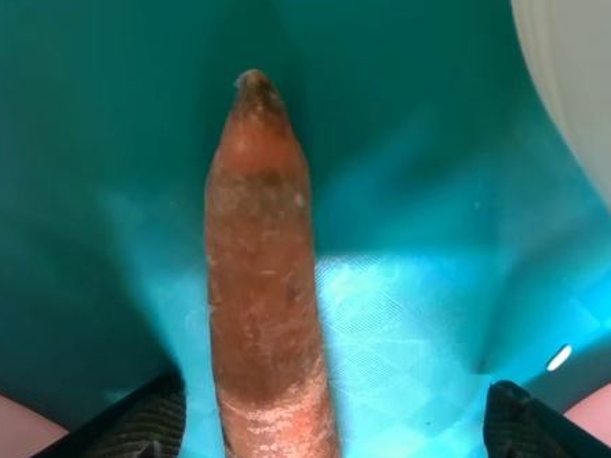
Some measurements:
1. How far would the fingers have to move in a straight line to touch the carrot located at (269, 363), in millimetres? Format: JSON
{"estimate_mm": 30}
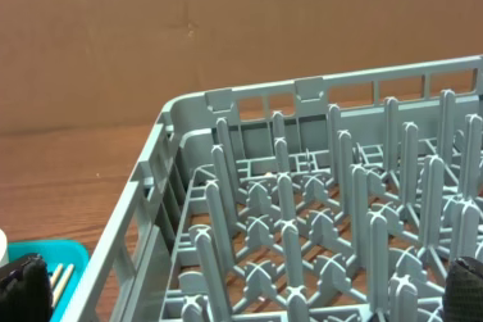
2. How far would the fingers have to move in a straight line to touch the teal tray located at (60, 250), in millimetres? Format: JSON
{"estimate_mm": 346}
